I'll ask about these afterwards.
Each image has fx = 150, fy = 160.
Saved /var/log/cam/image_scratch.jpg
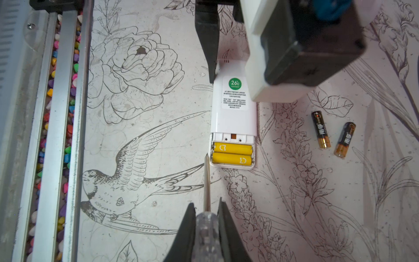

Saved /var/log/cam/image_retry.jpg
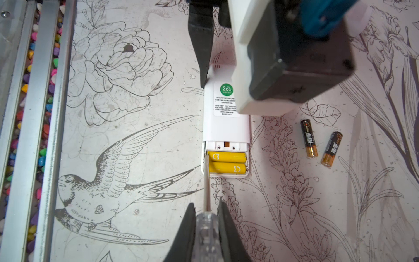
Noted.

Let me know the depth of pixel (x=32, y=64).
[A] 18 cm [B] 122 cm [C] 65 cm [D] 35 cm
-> [A] 18 cm
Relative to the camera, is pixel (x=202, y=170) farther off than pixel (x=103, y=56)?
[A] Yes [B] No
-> [B] No
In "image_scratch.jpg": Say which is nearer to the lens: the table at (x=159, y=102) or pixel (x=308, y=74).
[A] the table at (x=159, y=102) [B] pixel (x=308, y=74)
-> [B] pixel (x=308, y=74)
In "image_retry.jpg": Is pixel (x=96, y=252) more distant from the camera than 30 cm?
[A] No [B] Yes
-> [A] No
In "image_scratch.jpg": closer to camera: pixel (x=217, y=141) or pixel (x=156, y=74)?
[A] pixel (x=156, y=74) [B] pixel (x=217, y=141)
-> [B] pixel (x=217, y=141)
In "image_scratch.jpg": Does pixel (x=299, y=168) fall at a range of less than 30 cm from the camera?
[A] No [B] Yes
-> [B] Yes
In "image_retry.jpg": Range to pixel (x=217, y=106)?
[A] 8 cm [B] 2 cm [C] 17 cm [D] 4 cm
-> [C] 17 cm
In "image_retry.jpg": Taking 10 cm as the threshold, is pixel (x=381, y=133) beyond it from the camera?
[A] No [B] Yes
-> [B] Yes
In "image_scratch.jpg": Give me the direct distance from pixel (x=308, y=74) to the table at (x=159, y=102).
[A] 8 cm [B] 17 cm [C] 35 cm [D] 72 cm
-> [B] 17 cm
